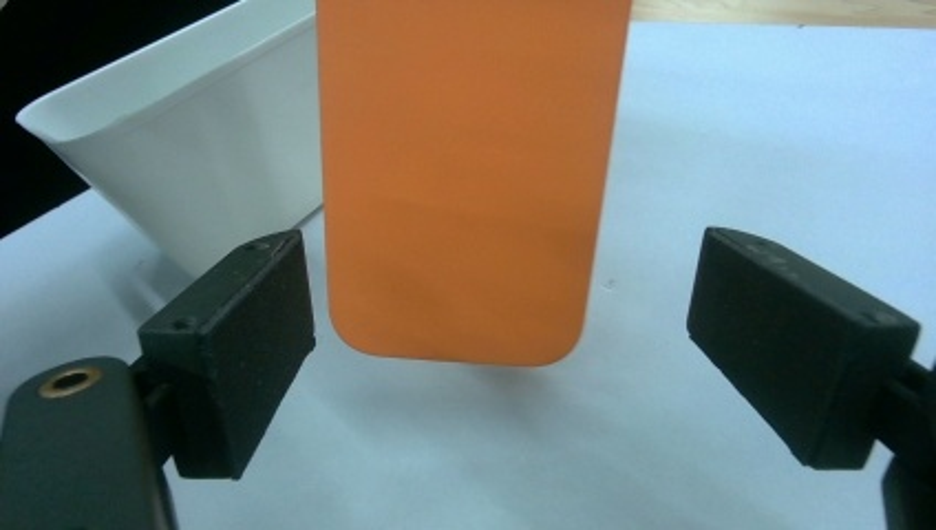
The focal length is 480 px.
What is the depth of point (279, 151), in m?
0.247
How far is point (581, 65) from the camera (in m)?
0.116
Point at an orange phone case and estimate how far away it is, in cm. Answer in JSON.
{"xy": [469, 85], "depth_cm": 11.9}
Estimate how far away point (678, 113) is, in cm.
27.3
